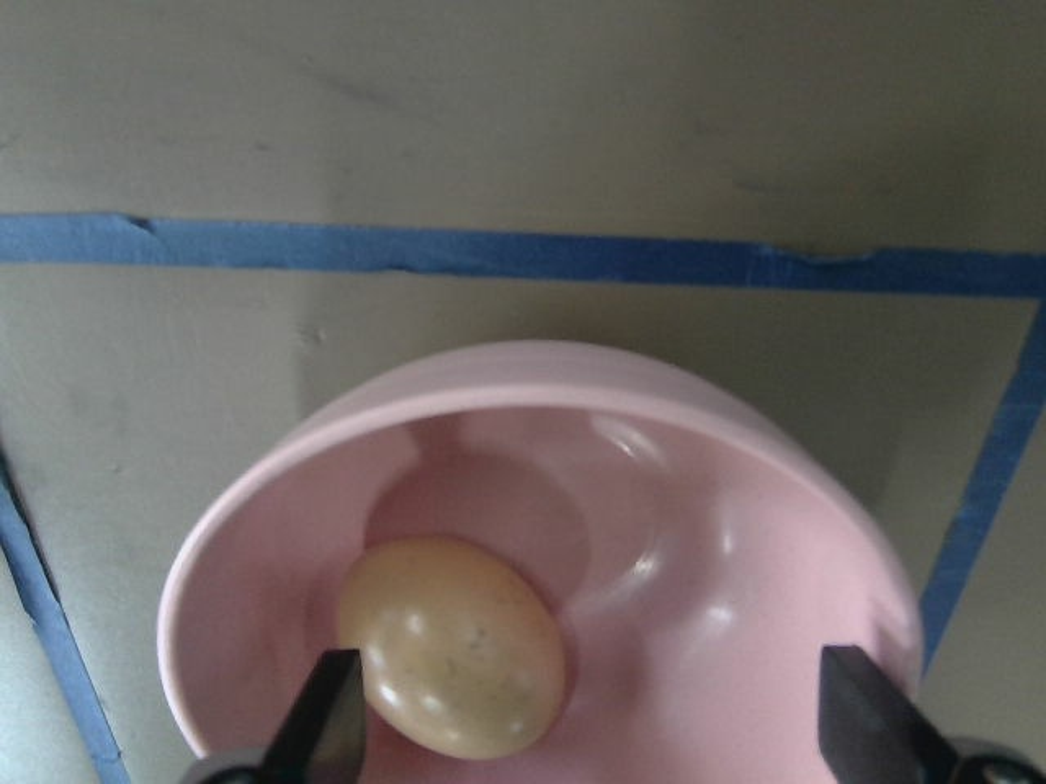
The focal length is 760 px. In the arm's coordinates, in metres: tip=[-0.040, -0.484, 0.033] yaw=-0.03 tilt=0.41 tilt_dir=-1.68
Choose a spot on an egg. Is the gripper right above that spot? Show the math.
Egg: at (460, 644)
Going straight down, the gripper lands at: (582, 582)
Offset right in the picture ≈ -0.027 m
Offset up in the picture ≈ 0.001 m
Picture right, in the arm's axes = (cos(yaw), sin(yaw)) = (cos(-0.03), sin(-0.03)) = (1.000, -0.030)
Picture up, in the arm's axes = (-sin(yaw), cos(yaw)) = (0.030, 1.000)
Move = offset right · picture right + offset up · picture up = -0.027 · (1.000, -0.030) + 0.001 · (0.030, 1.000) = (-0.027, 0.002) m
New position = tip + move = (-0.040, -0.484) + (-0.027, 0.002) = (-0.067, -0.482) m
Length of the move = √((-0.027)² + 0.002²) = 0.027 m
Lined up (within 0.02 m)? 0.027 ≥ 0.02, so no
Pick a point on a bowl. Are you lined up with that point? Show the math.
Bowl: at (695, 556)
Going straight down, the gripper lands at: (582, 582)
Offset right in the picture ≈ 0.026 m
Offset up in the picture ≈ 0.012 m
Picture right, in the arm's axes = (cos(yaw), sin(yaw)) = (cos(-0.03), sin(-0.03)) = (1.000, -0.030)
Picture up, in the arm's axes = (-sin(yaw), cos(yaw)) = (0.030, 1.000)
Move = offset right · picture right + offset up · picture up = 0.026 · (1.000, -0.030) + 0.012 · (0.030, 1.000) = (0.026, 0.011) m
New position = tip + move = (-0.040, -0.484) + (0.026, 0.011) = (-0.014, -0.473) m
Length of the move = √(0.026² + 0.011²) = 0.028 m
Lined up (within 0.02 m)? 0.028 ≥ 0.02, so no
